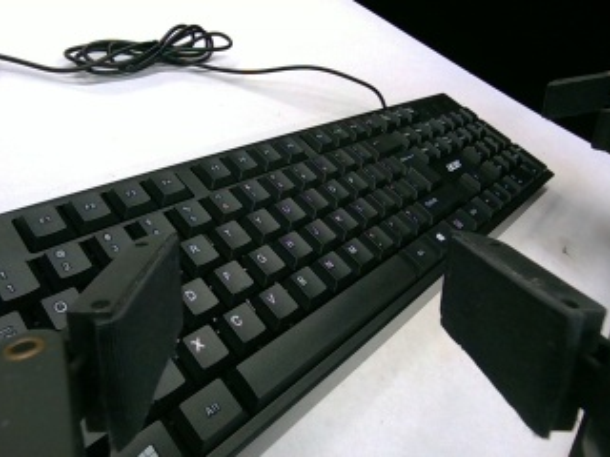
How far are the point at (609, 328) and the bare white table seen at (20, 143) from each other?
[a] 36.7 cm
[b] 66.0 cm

a

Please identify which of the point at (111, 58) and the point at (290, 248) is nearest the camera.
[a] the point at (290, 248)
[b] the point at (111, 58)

a

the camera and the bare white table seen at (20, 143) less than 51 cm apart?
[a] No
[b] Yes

b

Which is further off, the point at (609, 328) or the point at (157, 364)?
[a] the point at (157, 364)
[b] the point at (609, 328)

b

